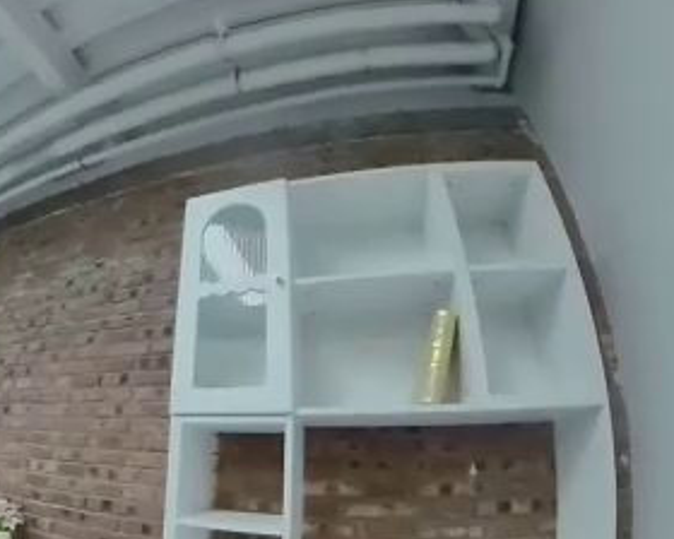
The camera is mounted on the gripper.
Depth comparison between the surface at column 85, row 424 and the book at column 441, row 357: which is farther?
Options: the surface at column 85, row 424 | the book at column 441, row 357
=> the surface at column 85, row 424
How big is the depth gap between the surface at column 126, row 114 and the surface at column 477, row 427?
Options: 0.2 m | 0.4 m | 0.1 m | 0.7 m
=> 0.4 m
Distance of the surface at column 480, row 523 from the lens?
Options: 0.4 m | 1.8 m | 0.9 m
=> 0.9 m
